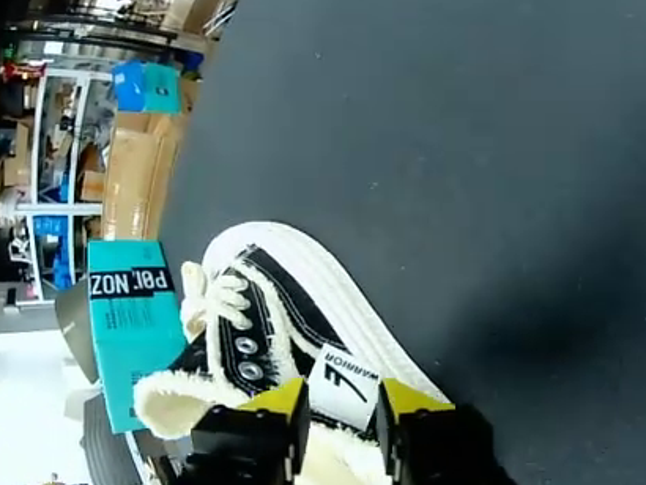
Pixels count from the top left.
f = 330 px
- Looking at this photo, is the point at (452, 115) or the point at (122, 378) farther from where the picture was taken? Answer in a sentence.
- The point at (122, 378) is more distant.
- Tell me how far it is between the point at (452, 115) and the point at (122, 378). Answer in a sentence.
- My estimate is 0.555 metres.
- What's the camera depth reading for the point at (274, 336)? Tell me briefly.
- 0.166 metres from the camera.
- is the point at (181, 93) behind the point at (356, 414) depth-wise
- yes
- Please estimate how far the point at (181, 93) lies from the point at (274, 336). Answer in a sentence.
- The distance is about 1.445 metres.
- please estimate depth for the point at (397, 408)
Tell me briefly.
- Estimated at 0.081 metres.
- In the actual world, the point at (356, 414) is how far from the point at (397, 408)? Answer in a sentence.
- I'd say 0.064 metres.
